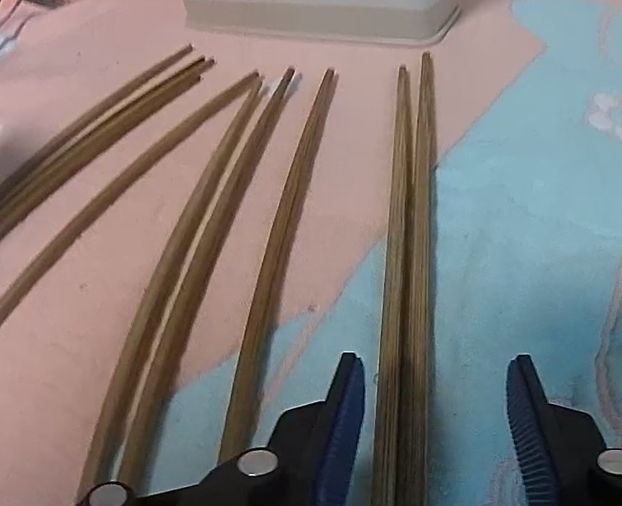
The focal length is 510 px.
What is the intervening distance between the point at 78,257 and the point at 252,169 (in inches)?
3.59

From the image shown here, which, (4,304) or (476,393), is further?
(4,304)

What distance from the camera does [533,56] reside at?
0.791 ft

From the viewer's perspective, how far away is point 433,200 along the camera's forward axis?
0.192 m

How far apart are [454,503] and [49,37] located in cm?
48.0

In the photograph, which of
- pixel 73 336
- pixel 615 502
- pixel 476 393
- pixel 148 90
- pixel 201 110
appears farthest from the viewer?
pixel 148 90

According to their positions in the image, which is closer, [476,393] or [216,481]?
[216,481]

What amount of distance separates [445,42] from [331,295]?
17.2 centimetres

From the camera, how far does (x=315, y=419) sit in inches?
3.72

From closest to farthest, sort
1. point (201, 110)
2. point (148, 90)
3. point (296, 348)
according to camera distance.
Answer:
point (296, 348) → point (201, 110) → point (148, 90)

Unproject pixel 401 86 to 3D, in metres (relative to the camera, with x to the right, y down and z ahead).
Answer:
(0.042, -0.082, 0.237)

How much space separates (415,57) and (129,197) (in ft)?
0.542

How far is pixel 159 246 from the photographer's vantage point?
20.9 centimetres

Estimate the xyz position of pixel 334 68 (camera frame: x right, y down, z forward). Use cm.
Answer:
(1.0, -9.9, 26.3)

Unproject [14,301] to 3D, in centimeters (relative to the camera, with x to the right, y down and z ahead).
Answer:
(-14.2, 2.3, 20.9)

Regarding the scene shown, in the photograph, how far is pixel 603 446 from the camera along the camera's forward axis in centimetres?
7.5

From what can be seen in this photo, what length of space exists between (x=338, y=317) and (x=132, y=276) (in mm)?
91

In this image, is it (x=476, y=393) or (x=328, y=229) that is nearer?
(x=476, y=393)

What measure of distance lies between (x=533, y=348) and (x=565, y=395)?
0.019 m

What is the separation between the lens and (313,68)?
0.878 ft

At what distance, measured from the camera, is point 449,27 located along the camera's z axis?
27.1 cm

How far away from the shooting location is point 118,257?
21.1cm

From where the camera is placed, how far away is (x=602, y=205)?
0.564 ft
